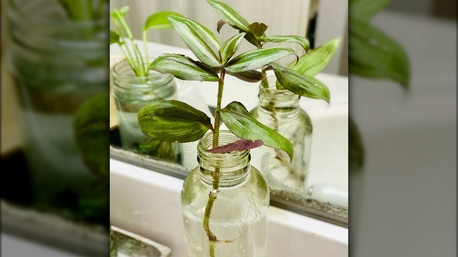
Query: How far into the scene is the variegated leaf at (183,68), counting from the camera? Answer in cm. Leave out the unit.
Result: 47.4
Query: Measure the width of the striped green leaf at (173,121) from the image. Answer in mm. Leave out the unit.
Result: 32
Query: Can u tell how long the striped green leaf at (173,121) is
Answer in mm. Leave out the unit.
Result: 57
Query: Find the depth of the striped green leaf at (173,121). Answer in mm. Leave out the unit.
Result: 498
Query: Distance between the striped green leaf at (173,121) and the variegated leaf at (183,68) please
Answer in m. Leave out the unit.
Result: 0.047
